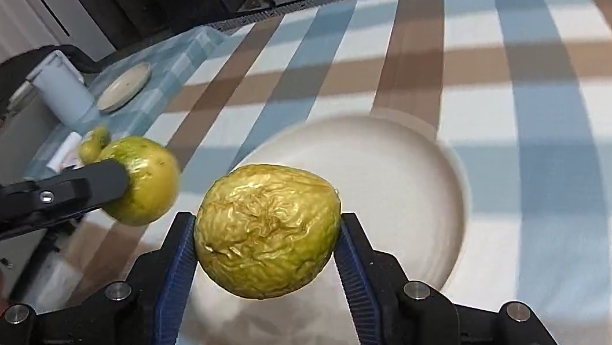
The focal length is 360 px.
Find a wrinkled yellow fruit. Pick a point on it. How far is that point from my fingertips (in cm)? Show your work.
Where the fingertips would meet: pixel (268, 235), depth ≈ 12.9 cm
Wrinkled yellow fruit: pixel (266, 228), depth ≈ 10.6 cm
Forward = object depth - fingertip depth = 10.6 - 12.9 = -2.3 cm
Right of the fingertips ≈ -0.1 cm
Down from the fingertips ≈ -0.9 cm
Distance = √(forward² + right² + down²) = √((-2.3)² + (-0.1)² + (-0.9)²) = 2.5 cm
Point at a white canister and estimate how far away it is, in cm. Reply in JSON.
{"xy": [57, 79], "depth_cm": 99.5}
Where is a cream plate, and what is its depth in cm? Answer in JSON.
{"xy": [134, 79], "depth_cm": 96.0}
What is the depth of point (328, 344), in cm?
18.1
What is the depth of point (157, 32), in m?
2.564
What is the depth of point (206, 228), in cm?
11.0
